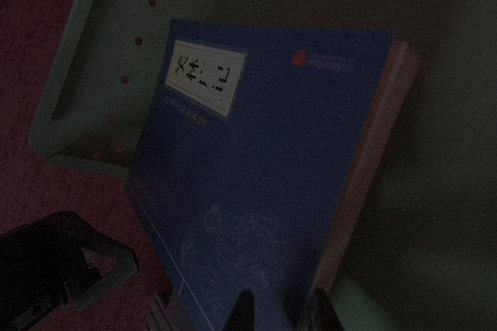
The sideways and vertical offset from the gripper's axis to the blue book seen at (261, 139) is 7mm left and 34mm up.
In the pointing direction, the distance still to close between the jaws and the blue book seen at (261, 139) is 46mm.
